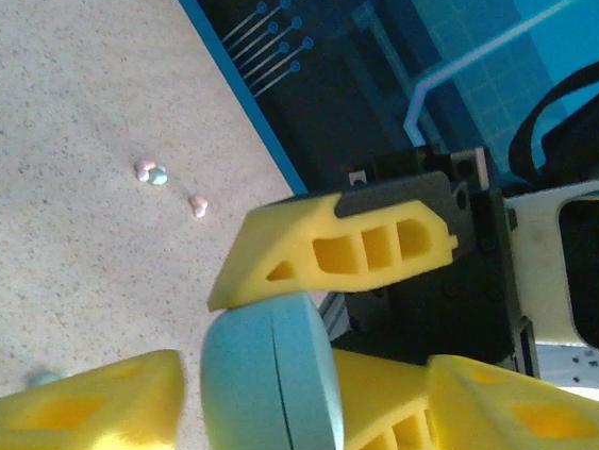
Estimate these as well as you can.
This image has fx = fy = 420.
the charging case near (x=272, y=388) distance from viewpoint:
0.08 m
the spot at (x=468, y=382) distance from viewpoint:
0.08 m
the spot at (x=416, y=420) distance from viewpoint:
0.11 m
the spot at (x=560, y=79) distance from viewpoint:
0.56 m
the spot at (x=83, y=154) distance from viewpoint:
0.40 m
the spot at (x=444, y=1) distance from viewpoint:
0.58 m
